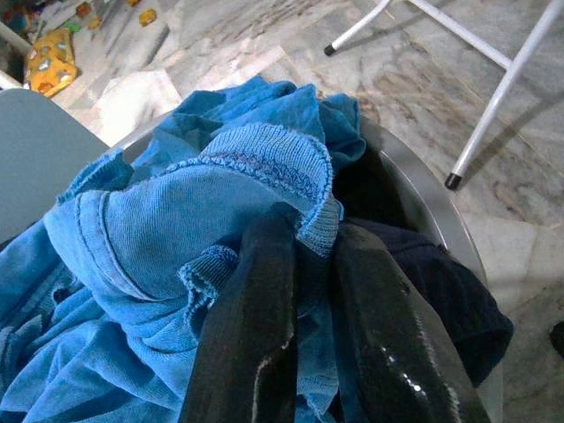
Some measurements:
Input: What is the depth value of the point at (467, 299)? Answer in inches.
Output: Roughly 5.0 inches.
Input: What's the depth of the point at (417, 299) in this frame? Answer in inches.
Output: Looks like 2.6 inches.
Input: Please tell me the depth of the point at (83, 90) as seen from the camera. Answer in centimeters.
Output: About 145.6 centimeters.
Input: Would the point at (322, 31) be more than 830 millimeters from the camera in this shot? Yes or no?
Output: yes
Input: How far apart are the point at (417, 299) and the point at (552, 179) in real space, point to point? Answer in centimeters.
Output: Looks like 84.6 centimeters.
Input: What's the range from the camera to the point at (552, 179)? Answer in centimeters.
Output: The camera is 72.5 centimeters from the point at (552, 179).
